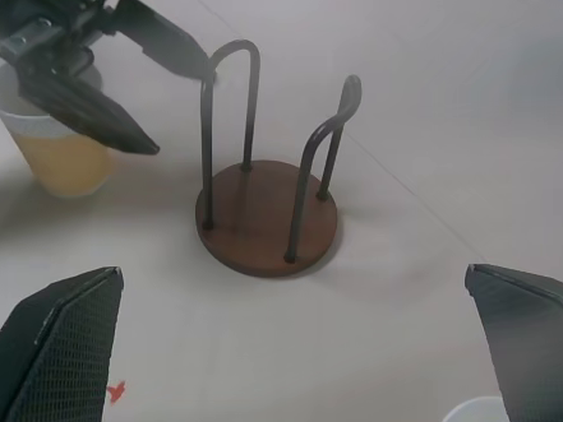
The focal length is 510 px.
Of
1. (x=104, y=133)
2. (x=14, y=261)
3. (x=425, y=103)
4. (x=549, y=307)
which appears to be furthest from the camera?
(x=425, y=103)

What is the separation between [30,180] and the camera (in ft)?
1.201

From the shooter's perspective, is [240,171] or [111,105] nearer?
[111,105]

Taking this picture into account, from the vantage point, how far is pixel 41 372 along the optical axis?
6.3 centimetres

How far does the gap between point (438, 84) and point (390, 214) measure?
0.589 ft

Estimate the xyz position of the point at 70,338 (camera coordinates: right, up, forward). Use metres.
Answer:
(-0.032, -0.019, 0.073)

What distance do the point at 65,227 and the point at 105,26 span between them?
0.462ft

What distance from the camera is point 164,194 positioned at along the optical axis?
370mm

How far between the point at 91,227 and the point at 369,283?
0.642 feet

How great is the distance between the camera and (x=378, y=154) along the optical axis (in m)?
0.420

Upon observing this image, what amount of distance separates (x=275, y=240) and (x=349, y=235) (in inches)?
2.16

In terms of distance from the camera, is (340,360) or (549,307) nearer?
(549,307)

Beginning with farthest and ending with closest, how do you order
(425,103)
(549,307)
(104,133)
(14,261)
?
(425,103), (14,261), (104,133), (549,307)

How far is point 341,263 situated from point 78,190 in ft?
0.639

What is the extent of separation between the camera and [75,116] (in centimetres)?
25.1

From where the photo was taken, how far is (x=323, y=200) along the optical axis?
1.237 feet

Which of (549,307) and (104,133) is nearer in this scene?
(549,307)

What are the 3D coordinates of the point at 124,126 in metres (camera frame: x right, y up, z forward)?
(-0.079, 0.043, 0.252)

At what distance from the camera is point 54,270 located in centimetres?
32.1

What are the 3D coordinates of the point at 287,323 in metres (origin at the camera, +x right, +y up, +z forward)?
(0.004, -0.070, 0.314)

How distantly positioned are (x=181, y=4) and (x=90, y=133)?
1.114 ft

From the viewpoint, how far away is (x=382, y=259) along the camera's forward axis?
354mm

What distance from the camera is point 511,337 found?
8.7cm
